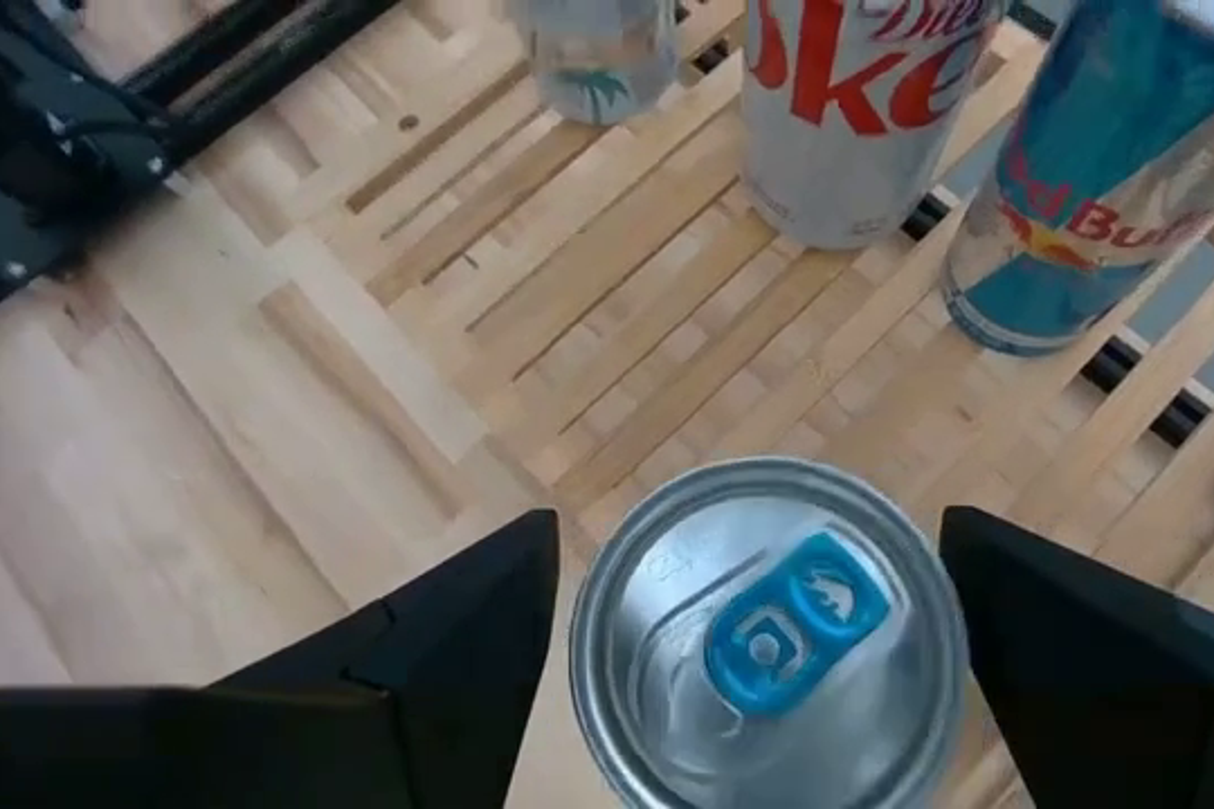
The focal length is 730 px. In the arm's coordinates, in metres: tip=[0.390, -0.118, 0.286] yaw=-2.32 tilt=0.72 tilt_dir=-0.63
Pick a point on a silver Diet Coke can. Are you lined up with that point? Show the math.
Silver Diet Coke can: at (857, 64)
Going straight down, the gripper lands at: (759, 534)
Offset right in the picture ≈ 0.026 m
Offset up in the picture ≈ 0.116 m
Picture right, in the arm's axes = (cos(yaw), sin(yaw)) = (cos(-2.32), sin(-2.32)) = (-0.681, -0.732)
Picture up, in the arm's axes = (-sin(yaw), cos(yaw)) = (0.732, -0.681)
Move = offset right * picture right + offset up * picture up = 0.026 * (-0.681, -0.732) + 0.116 * (0.732, -0.681) = (0.067, -0.098) m
Target = tip + move = (0.390, -0.118) + (0.067, -0.098) = (0.457, -0.216) m
Length of the move = sqrt(0.067^2 + (-0.098)^2) = 0.119 m
Lined up (within 0.02 m)? 0.119 >= 0.02, so no
